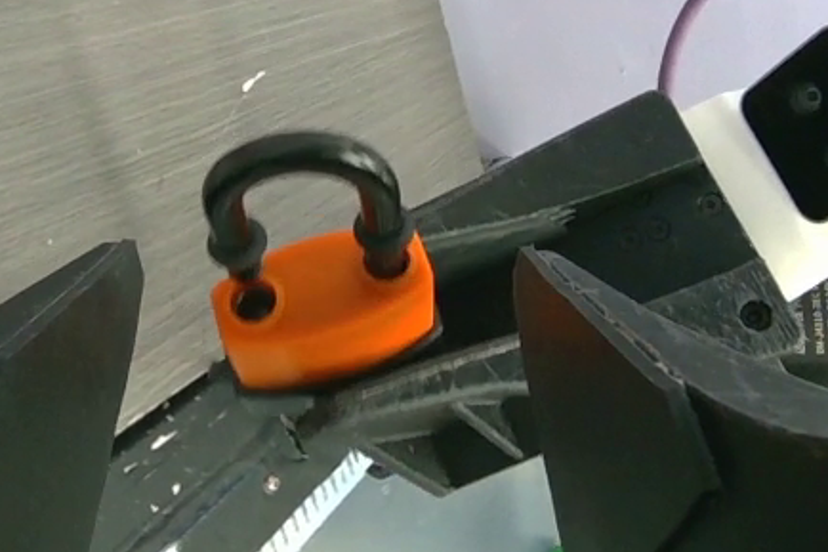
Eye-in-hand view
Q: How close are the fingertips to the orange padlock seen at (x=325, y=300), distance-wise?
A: approx. 1.0 cm
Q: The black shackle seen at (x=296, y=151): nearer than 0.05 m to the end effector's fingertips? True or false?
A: true
